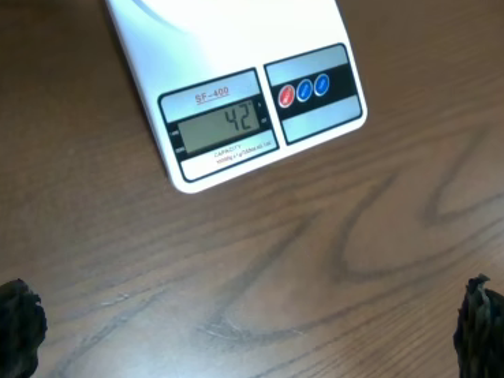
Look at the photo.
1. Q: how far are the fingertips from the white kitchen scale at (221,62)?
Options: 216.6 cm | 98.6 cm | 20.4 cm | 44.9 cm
20.4 cm
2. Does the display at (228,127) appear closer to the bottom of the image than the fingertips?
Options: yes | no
no
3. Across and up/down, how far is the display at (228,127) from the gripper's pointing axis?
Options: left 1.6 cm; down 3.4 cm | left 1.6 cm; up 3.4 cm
left 1.6 cm; down 3.4 cm
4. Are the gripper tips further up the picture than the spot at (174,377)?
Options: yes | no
yes
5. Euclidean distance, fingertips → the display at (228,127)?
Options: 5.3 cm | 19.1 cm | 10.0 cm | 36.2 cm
19.1 cm
